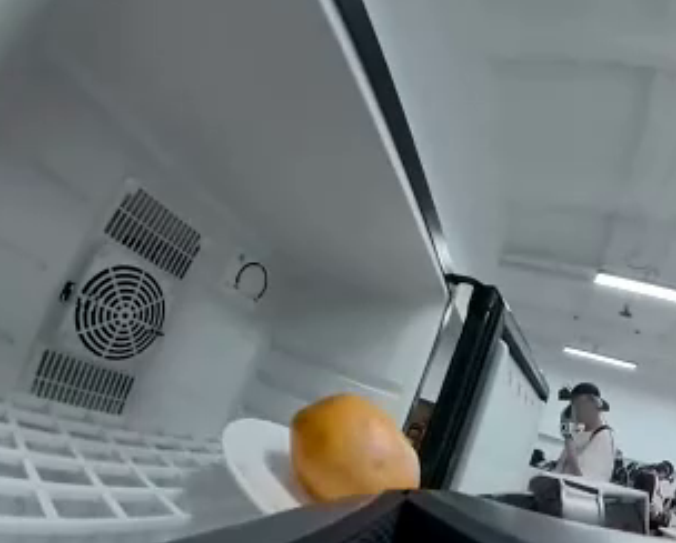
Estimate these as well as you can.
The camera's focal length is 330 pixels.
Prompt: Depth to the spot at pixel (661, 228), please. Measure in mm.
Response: 2542

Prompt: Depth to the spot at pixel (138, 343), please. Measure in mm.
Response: 287

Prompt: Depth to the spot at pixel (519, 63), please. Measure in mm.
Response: 2222

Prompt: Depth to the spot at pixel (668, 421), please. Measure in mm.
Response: 3745

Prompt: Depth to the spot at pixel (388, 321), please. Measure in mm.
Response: 352

